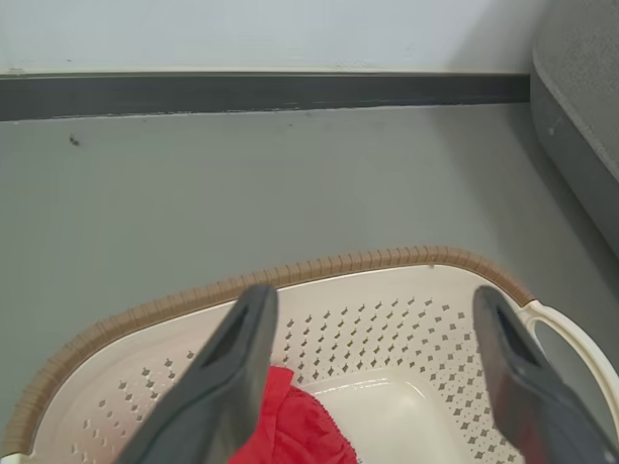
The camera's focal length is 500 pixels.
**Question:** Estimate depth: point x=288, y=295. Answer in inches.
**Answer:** 12.0

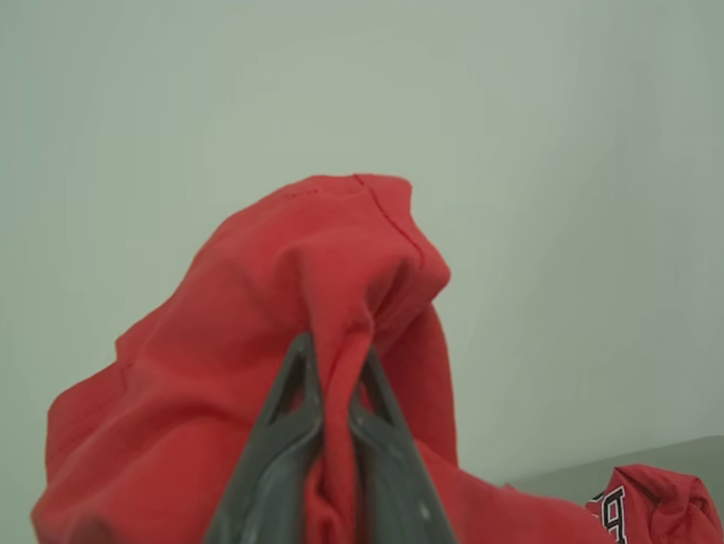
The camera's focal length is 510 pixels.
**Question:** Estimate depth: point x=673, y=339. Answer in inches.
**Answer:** 40.6

